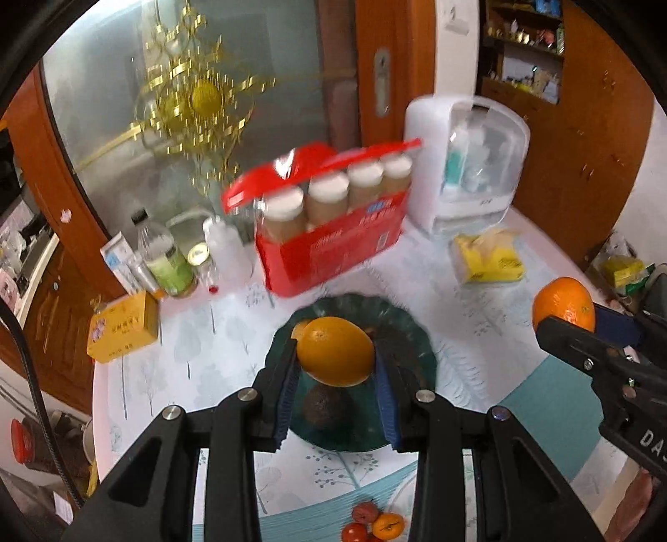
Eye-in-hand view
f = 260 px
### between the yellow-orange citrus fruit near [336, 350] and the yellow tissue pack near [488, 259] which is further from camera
the yellow tissue pack

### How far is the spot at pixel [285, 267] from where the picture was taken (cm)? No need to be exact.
37 cm

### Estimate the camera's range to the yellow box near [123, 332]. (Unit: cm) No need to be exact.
35 cm

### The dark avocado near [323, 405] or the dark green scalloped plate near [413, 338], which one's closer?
the dark avocado

